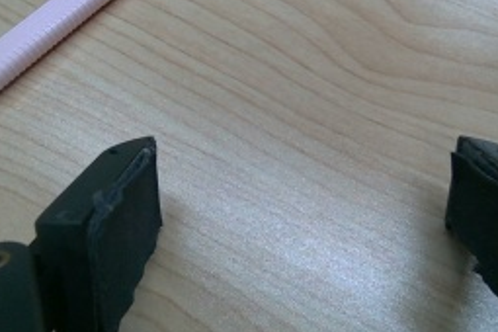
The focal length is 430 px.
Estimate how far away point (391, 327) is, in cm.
9.4
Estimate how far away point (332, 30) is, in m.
0.137
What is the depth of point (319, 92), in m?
0.125
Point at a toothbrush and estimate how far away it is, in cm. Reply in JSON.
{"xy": [30, 43], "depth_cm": 12.9}
